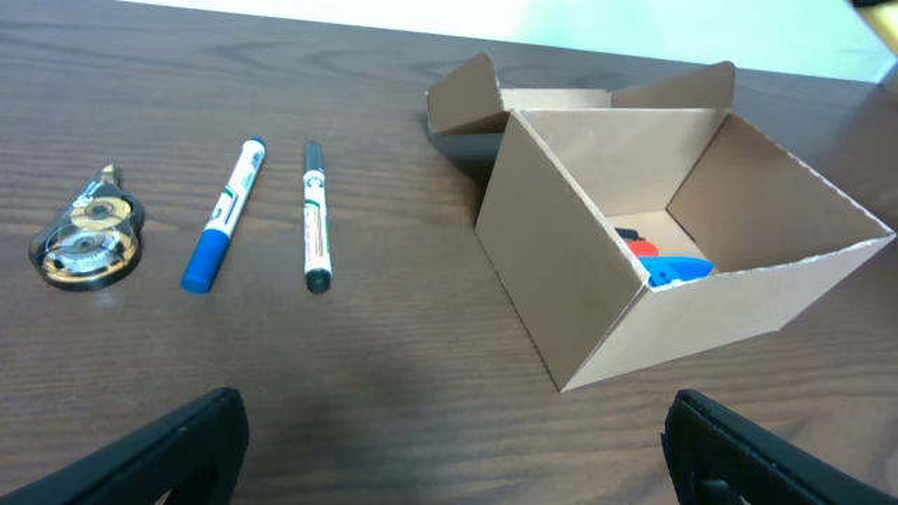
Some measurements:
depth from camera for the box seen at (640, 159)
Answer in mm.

Approximately 337 mm

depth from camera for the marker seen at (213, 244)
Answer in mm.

Approximately 265 mm

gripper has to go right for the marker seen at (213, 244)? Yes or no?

No

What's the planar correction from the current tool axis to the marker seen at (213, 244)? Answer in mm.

Left 139 mm, down 40 mm

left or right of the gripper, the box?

Right

